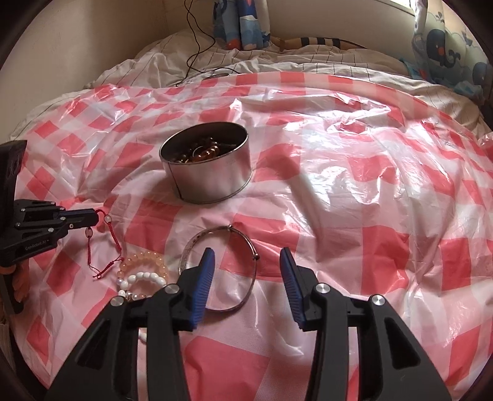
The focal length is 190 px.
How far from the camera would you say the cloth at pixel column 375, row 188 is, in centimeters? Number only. 15.3
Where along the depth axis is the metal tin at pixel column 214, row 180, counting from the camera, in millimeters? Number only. 177
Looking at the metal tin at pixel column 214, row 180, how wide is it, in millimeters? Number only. 82
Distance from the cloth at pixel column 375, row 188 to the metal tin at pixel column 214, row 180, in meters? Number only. 0.157
